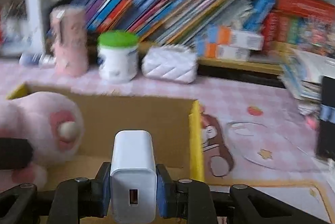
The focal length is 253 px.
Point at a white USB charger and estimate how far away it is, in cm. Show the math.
Location: (132, 175)
Edges: (109, 177), (157, 177)
Size in the image = 157 − 109 = 48 px
Real size ≈ 2.2 cm
Distance from the camera = focal length × real size / size in the image = 253 × 2.2 / 48 = 11.6 cm
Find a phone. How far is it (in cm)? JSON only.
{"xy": [333, 118], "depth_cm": 35.4}
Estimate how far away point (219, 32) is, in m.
0.605
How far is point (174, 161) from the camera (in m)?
0.352
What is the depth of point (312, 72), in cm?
41.0
